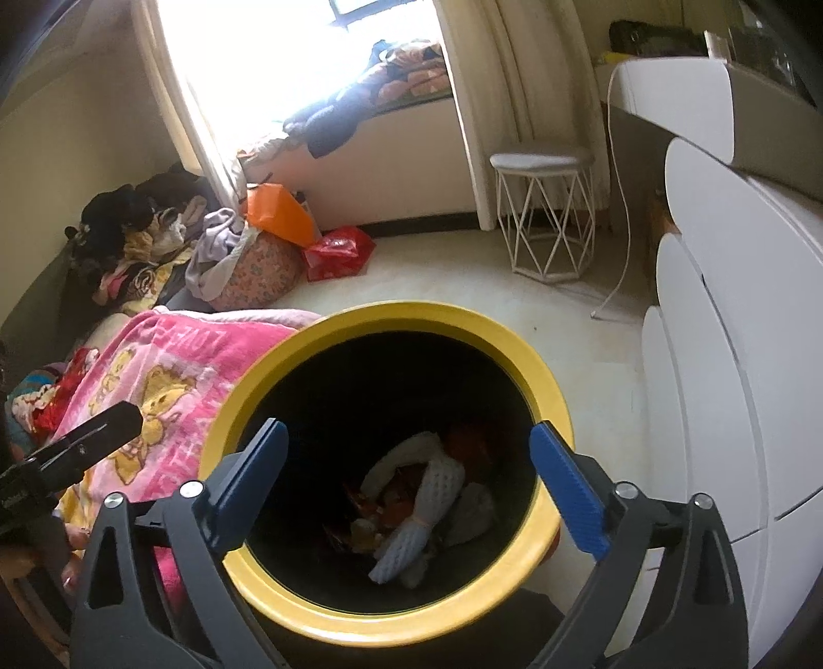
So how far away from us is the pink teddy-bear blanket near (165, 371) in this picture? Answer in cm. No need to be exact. I'd estimate 40 centimeters.
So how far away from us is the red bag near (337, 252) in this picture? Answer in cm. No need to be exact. I'd estimate 146 centimeters.
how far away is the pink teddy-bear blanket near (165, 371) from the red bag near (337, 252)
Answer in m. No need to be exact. Estimated: 1.16 meters.
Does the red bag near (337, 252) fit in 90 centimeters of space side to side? yes
